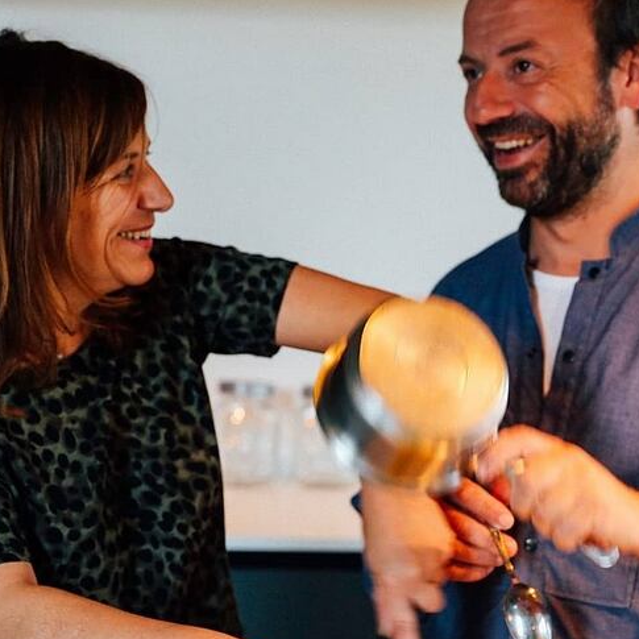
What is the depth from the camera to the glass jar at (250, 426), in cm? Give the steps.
Opposite edges: (246, 381), (246, 485)
Real span across the line of sight ~ 22.7 cm
Span in pixels = 485 - 381 = 104 px
Focal length ~ 1460 px
Depth = focal length * real span / span in pixels = 1460 * 22.7 / 104 = 318.7 cm
